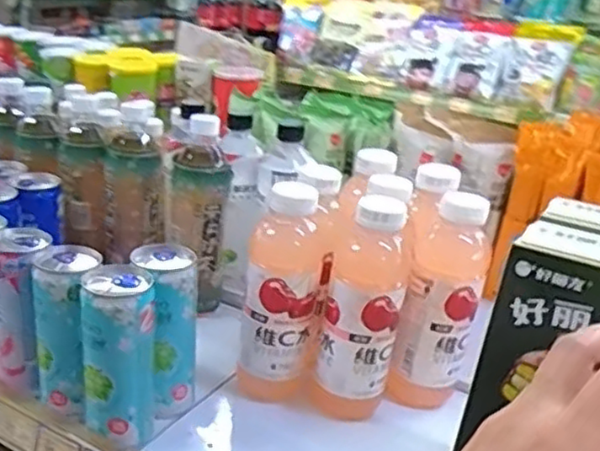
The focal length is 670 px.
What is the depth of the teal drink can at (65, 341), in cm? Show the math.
Endpoints: (70, 244), (48, 408)
Real span ~ 13.9 cm
Span in pixels = sqrt((70 - 48)**2 + (408 - 244)**2) = 165 px
Distance from the camera = focal length * real span / span in pixels = 670 * 13.9 / 165 = 56.4 cm
